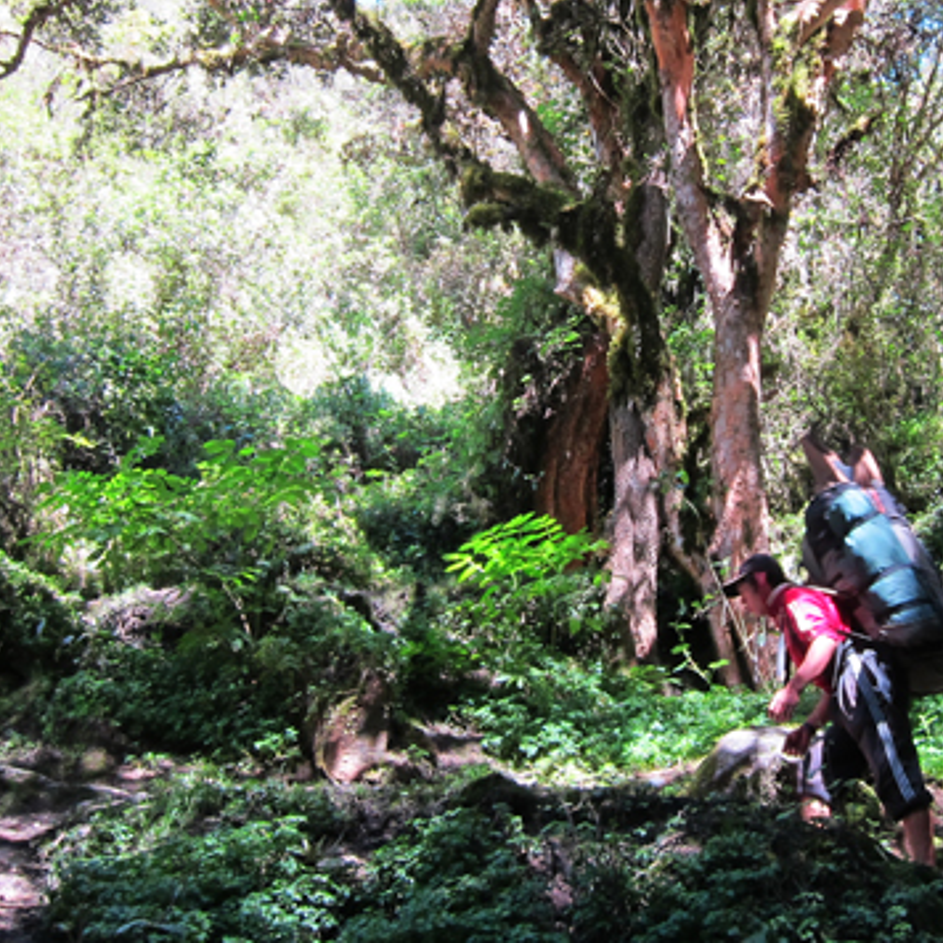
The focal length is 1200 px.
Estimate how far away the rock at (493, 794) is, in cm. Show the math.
Edges: (459, 788), (539, 810)
Real size ~ 31.3 cm
Size in pixels = sqrt((539 - 459)**2 + (810 - 788)**2) = 83 px
Distance = focal length * real size / size in pixels = 1200 * 31.3 / 83 = 452.5 cm
